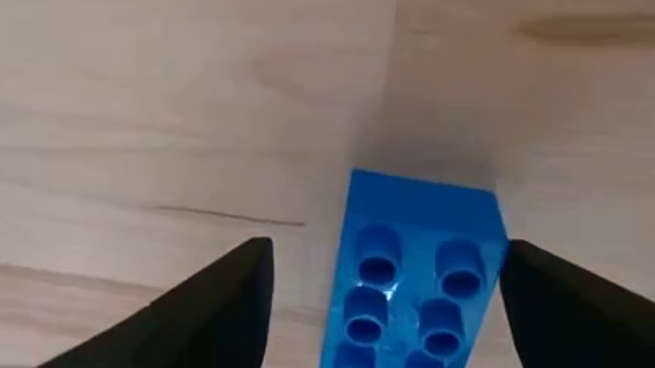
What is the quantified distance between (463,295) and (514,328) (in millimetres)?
11

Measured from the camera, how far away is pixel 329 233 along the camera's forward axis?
0.400 ft

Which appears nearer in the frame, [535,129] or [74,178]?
[535,129]

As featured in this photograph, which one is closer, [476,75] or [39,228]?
[476,75]

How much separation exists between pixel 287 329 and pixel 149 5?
0.283 feet

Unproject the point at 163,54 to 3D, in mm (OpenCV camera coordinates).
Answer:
(-33, -26, 105)

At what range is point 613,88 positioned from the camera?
95 millimetres

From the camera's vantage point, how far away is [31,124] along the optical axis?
11.9 cm

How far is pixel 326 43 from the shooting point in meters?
0.099

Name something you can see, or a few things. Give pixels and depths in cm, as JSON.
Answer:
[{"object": "blue studded brick", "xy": [411, 308], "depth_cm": 10.6}]

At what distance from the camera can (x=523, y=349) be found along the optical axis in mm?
94

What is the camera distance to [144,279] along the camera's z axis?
0.140 m

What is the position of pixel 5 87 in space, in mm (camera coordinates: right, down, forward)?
(-70, -21, 115)

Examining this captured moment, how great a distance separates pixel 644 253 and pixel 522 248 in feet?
0.119

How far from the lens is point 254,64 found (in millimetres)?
103

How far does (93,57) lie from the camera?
10.8 cm

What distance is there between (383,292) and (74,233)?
3.22 inches
